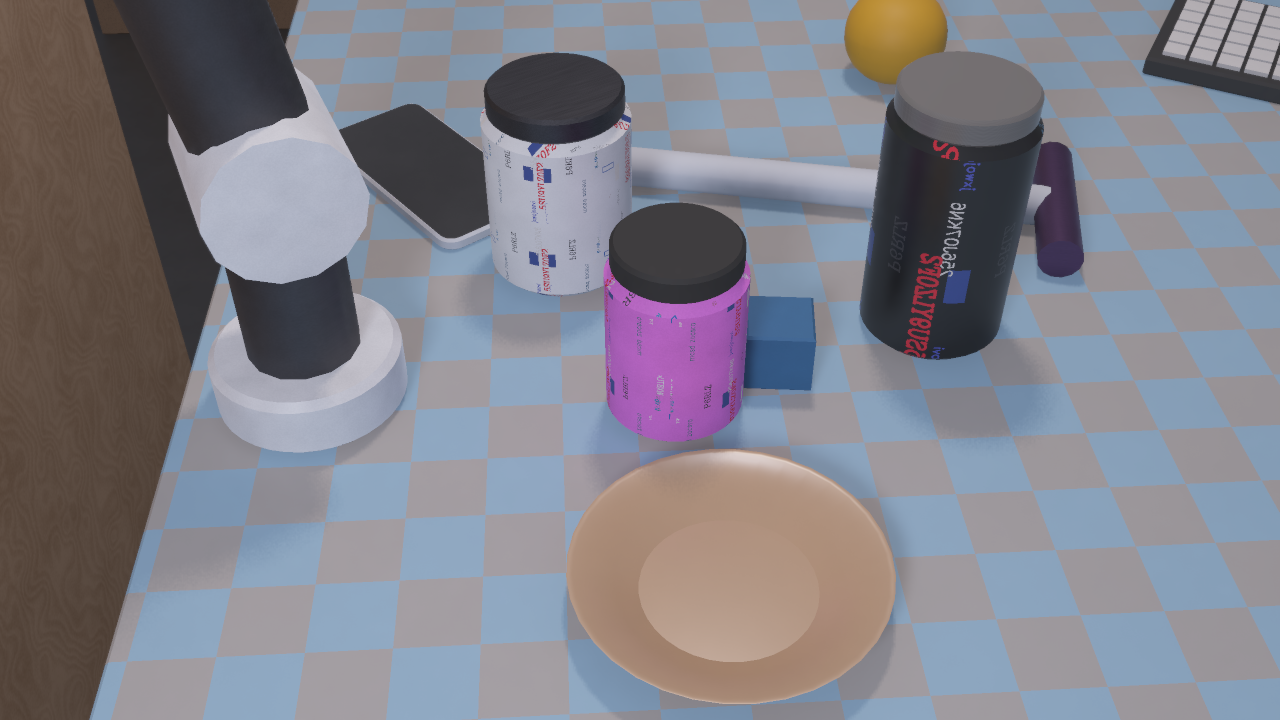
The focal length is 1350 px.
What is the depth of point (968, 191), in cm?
66.8
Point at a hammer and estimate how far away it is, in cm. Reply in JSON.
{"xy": [859, 187], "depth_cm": 84.1}
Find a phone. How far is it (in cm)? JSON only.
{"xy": [424, 173], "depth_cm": 87.5}
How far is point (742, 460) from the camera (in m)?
0.66
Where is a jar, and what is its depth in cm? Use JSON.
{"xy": [950, 202], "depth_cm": 67.3}
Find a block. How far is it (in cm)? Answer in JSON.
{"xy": [780, 343], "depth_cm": 70.7}
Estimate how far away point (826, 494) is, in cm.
64.7
